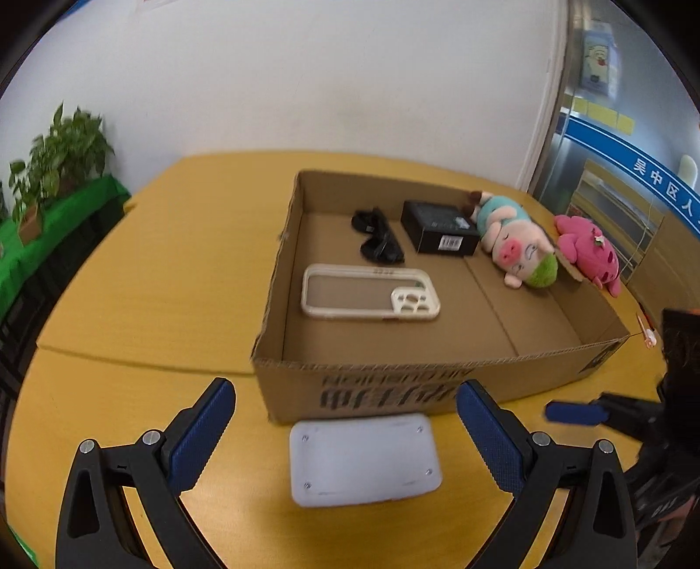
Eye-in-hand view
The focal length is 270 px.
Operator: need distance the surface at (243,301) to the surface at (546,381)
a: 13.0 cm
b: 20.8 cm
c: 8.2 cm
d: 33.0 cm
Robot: d
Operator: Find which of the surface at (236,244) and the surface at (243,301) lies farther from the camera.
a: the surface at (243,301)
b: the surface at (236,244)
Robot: b
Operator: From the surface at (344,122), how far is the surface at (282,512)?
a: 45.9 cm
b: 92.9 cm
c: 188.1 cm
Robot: b
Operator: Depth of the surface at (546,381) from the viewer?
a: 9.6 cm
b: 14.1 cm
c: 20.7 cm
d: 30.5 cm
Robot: c
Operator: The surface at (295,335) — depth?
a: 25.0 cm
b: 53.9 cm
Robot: a
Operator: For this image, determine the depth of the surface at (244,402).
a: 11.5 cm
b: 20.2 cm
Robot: b
